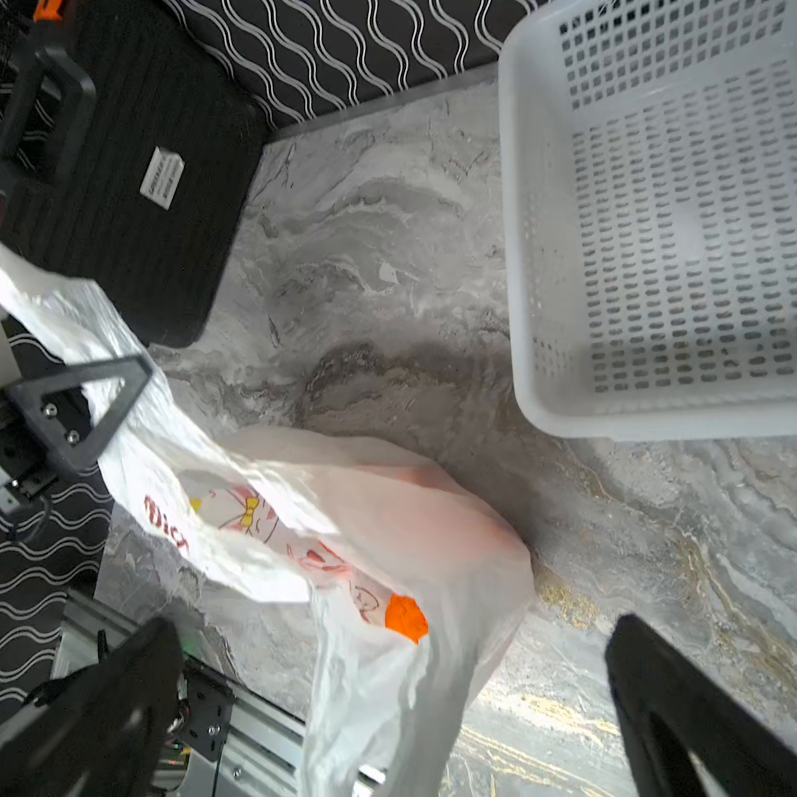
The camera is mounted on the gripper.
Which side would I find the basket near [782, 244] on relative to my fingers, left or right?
right
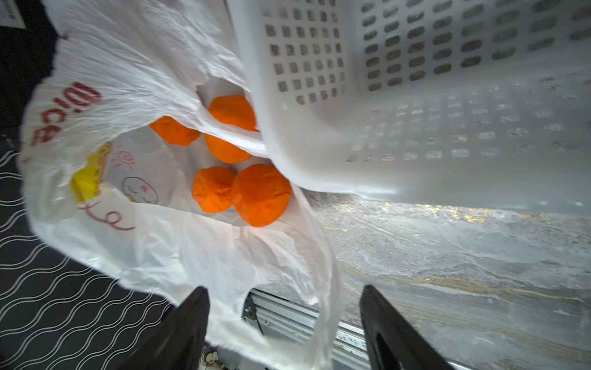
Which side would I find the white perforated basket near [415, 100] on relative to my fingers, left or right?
right
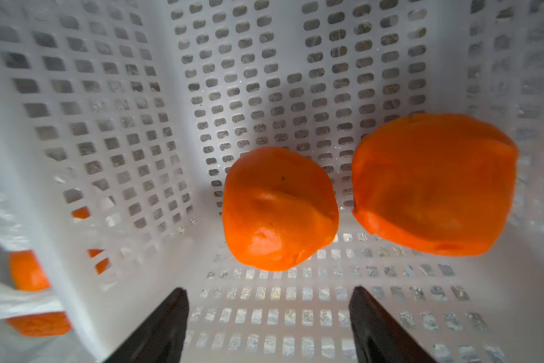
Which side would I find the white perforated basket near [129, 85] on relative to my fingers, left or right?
left
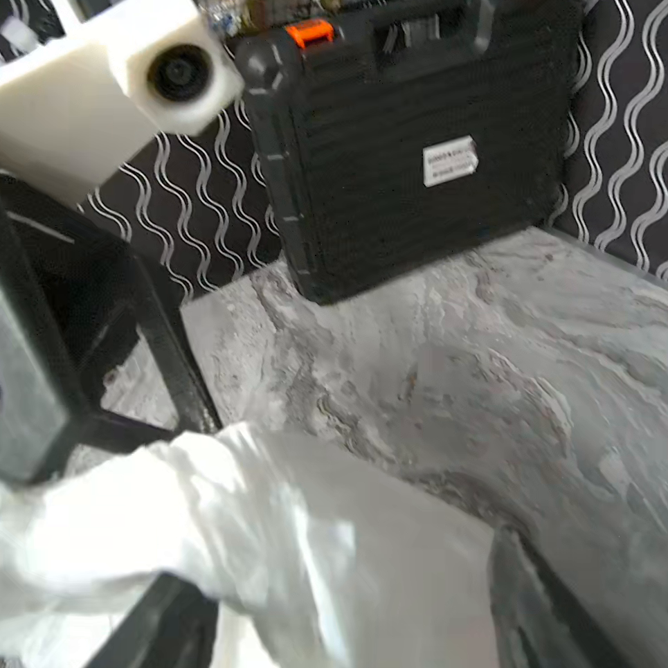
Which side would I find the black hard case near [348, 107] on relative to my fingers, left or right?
left
